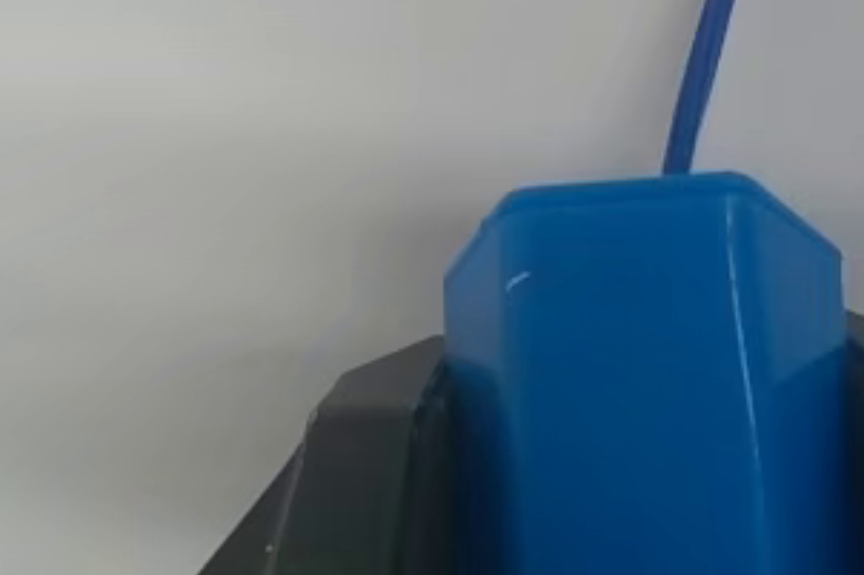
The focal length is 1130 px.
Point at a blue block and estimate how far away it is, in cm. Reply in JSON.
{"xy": [645, 330], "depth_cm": 7.7}
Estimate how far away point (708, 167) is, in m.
0.104
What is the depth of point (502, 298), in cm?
8.0
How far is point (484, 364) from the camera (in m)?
0.081
